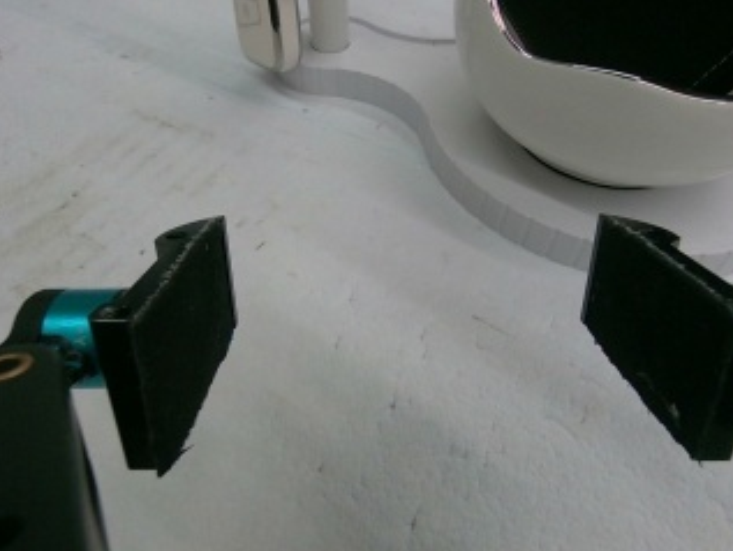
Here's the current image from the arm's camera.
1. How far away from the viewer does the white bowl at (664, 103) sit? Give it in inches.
5.3 inches
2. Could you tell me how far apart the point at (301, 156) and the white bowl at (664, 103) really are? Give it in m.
0.142 metres
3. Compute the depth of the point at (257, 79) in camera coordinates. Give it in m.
0.263 metres
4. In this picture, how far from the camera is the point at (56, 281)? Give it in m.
0.181 metres
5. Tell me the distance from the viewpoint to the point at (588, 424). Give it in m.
0.149 metres
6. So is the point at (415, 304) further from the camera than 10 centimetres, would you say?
yes
